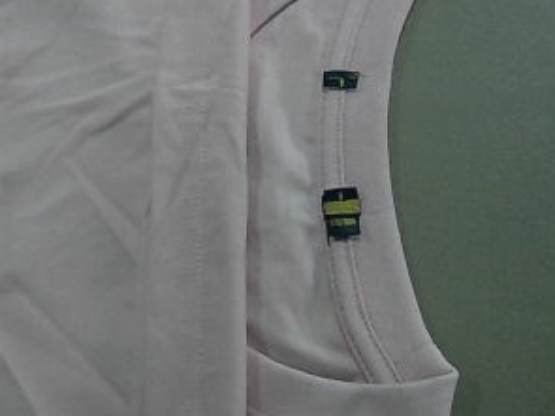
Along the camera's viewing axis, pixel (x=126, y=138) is 32 centimetres out.
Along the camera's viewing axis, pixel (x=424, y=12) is 31 centimetres out.
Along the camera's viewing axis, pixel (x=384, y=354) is 27 centimetres out.
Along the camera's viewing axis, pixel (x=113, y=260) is 30 centimetres out.
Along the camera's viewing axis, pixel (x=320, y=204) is 29 centimetres out.
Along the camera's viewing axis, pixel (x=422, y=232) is 28 centimetres out.
